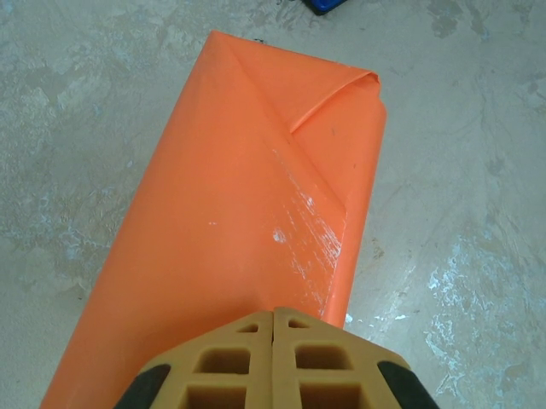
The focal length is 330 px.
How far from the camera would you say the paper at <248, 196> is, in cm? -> 10.1 centimeters
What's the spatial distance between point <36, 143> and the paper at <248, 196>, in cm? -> 22.2 centimeters
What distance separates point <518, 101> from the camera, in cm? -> 34.9 centimeters
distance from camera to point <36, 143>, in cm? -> 24.3 centimeters
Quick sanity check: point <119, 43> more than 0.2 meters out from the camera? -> yes
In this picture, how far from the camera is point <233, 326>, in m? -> 0.080 meters
